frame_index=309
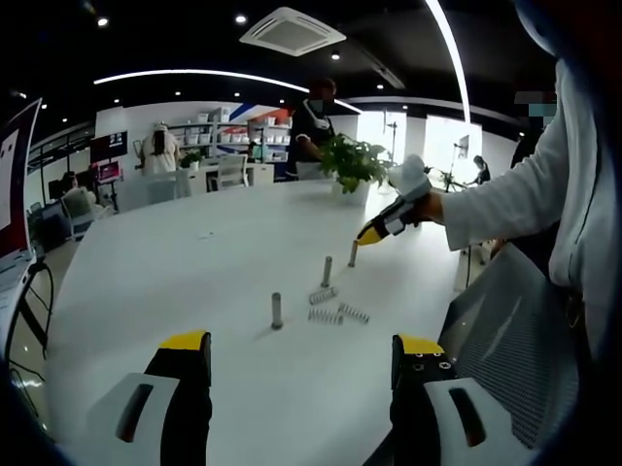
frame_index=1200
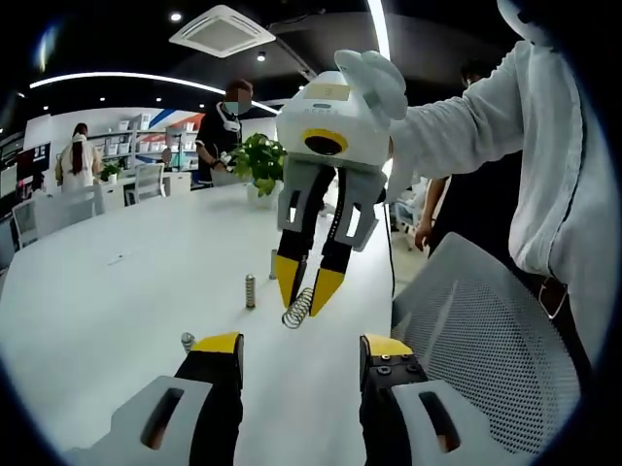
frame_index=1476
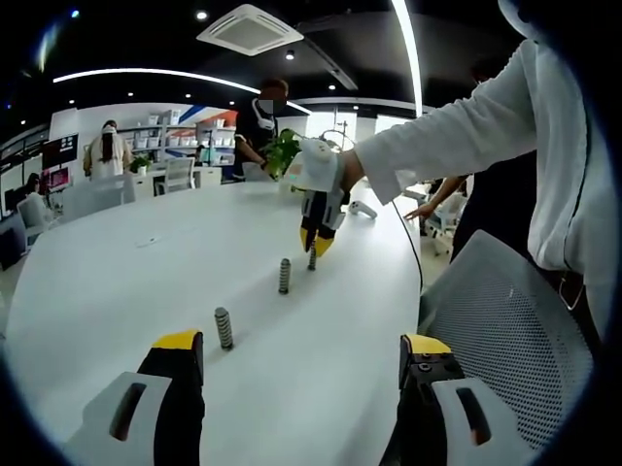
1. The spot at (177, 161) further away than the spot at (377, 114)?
No
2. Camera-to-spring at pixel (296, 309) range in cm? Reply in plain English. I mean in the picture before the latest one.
17.0 cm or so.
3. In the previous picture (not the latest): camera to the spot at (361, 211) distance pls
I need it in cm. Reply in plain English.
The depth is 15.3 cm.
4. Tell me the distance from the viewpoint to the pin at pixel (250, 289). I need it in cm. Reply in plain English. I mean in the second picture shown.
Approximately 28.5 cm.
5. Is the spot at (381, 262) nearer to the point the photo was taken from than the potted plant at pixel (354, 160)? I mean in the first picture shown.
Yes
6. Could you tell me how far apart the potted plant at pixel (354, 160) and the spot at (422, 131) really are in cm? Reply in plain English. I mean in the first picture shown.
Just about 459.7 cm.
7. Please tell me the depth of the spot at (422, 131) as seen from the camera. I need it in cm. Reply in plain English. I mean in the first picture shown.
The spot at (422, 131) sits about 385.4 cm away.
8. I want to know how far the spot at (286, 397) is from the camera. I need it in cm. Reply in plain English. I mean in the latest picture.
Depth: 15.8 cm.
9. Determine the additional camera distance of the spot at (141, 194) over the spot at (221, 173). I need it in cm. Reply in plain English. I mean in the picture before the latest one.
75.2 cm farther.
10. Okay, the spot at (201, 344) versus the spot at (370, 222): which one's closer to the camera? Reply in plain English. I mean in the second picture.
The spot at (201, 344) is closer.
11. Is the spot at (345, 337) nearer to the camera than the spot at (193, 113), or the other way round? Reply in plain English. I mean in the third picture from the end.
The spot at (345, 337) is nearer the lens.
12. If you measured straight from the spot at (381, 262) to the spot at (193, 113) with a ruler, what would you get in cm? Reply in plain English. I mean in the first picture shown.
Estimated: 526.0 cm.
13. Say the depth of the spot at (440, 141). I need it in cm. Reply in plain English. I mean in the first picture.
The camera is 363.2 cm from the spot at (440, 141).
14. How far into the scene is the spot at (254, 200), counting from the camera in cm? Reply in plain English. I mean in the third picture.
91.2 cm.
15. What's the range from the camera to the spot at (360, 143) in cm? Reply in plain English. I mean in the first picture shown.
Depth: 81.4 cm.
